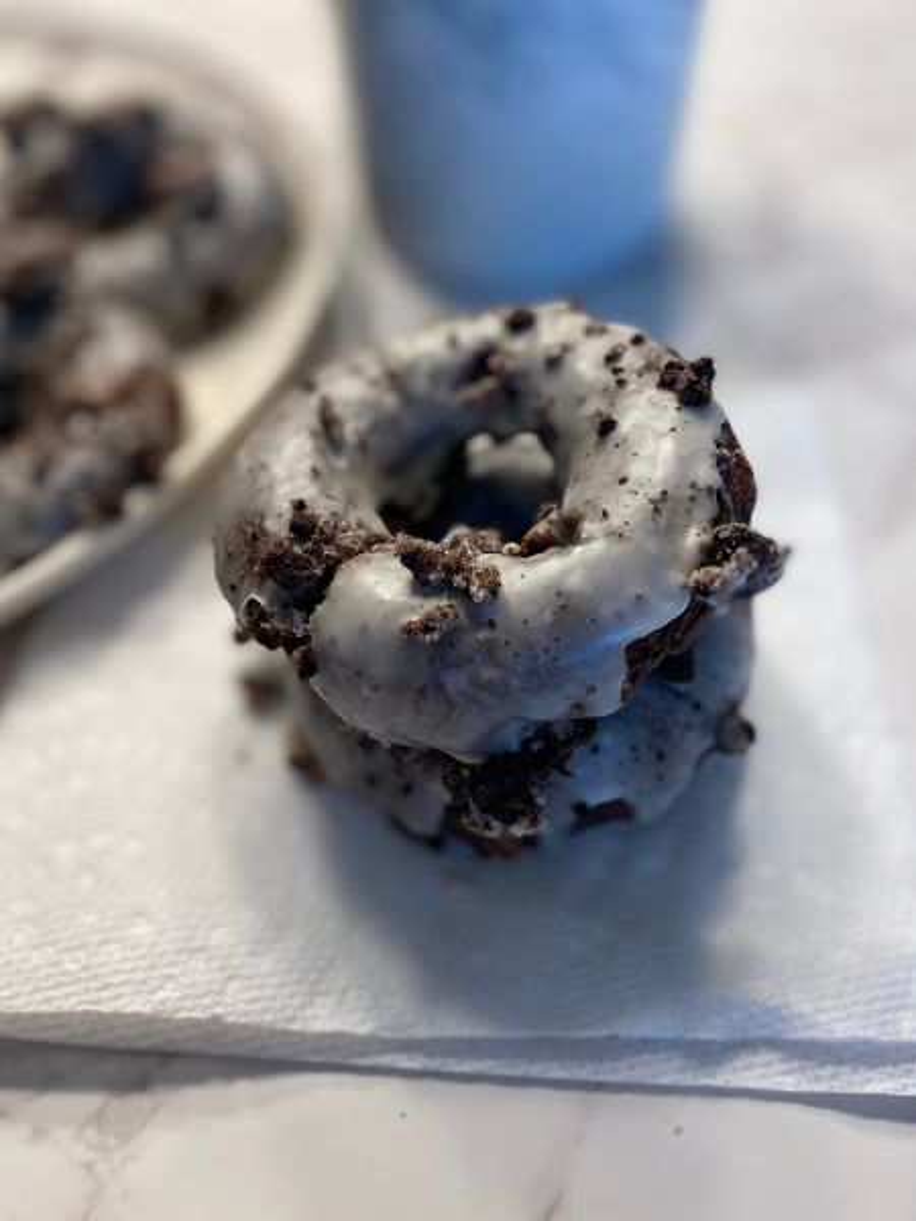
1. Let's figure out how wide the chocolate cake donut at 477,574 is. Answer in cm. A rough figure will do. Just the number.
7
